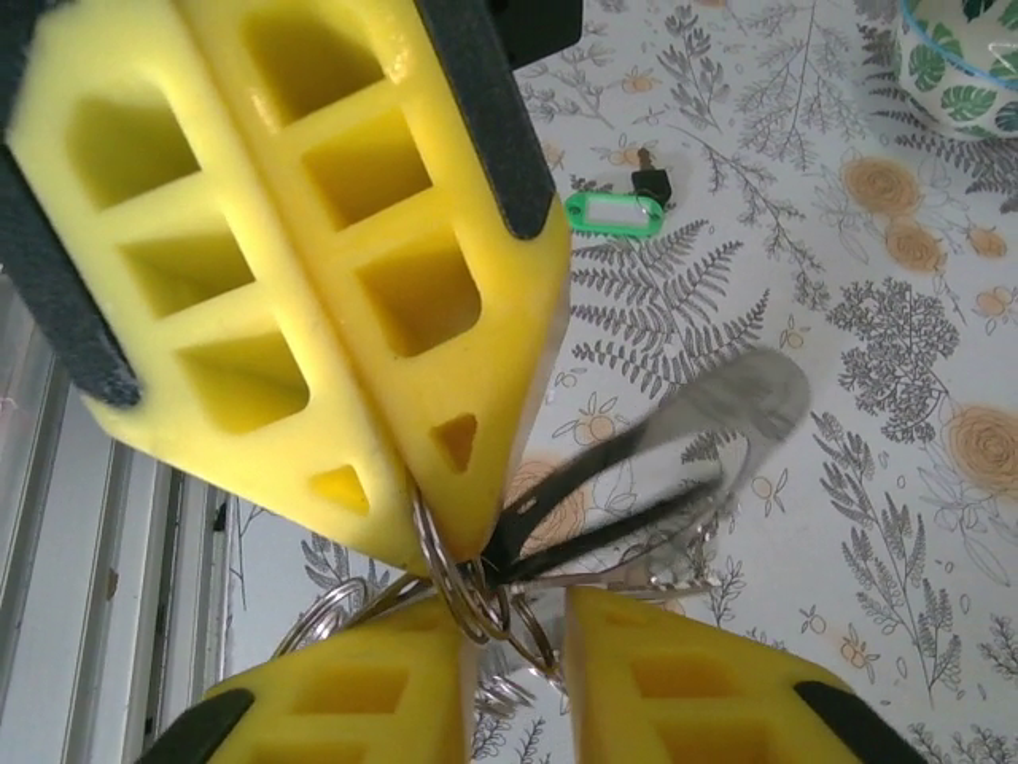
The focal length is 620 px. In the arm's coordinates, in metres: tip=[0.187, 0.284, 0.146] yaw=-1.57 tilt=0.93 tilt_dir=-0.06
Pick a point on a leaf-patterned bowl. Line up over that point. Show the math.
Leaf-patterned bowl: pixel (956, 80)
Spot straight below the gripper: (521, 618)
Gap right in the picture: about 0.221 m
Gap up in the picture: about 0.249 m
Picture right, in the arm's axes = (cos(yaw), sin(yaw)) = (cos(-1.57), sin(-1.57)) = (0.001, -1.000)
Picture up, in the arm's axes = (-sin(yaw), cos(yaw)) = (1.000, 0.001)
Move = gap right * picture right + gap up * picture up = 0.221 * (0.001, -1.000) + 0.249 * (1.000, 0.001) = (0.249, -0.221) m
New position = tip + move = (0.187, 0.284) + (0.249, -0.221) = (0.436, 0.063) m
Length of the move = sqrt(0.249^2 + (-0.221)^2) = 0.333 m
Lined up before moving (within 0.02 m)? 0.333 >= 0.02, so no
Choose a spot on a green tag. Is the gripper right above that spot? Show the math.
Green tag: pixel (595, 214)
Spot straight below the gripper: (521, 618)
Gap right in the picture: about 0.050 m
Gap up in the picture: about 0.198 m
Picture right, in the arm's axes = (cos(yaw), sin(yaw)) = (cos(-1.57), sin(-1.57)) = (0.001, -1.000)
Picture up, in the arm's axes = (-sin(yaw), cos(yaw)) = (1.000, 0.001)
Move = gap right * picture right + gap up * picture up = 0.050 * (0.001, -1.000) + 0.198 * (1.000, 0.001) = (0.198, -0.050) m
New position = tip + move = (0.187, 0.284) + (0.198, -0.050) = (0.385, 0.234) m
Length of the move = sqrt(0.198^2 + (-0.050)^2) = 0.204 m
Lined up (within 0.02 m)? 0.204 >= 0.02, so no
